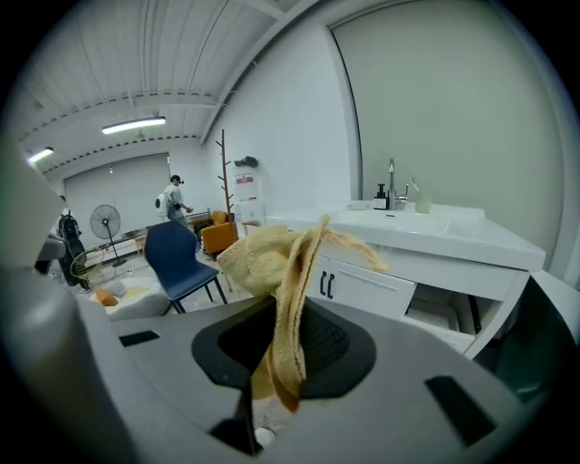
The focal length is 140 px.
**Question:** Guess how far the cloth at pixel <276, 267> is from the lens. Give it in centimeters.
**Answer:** Maybe 9.5 centimeters.

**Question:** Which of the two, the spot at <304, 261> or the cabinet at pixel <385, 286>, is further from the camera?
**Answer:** Looks like the cabinet at pixel <385, 286>.

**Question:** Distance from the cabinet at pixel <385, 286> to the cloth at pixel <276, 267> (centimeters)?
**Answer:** ~43.8 centimeters

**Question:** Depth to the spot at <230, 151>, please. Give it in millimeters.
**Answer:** 2039 millimeters or so.

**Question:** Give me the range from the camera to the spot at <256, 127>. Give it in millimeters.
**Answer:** 1393 millimeters, roughly.

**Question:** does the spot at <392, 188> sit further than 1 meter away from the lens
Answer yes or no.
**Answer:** no

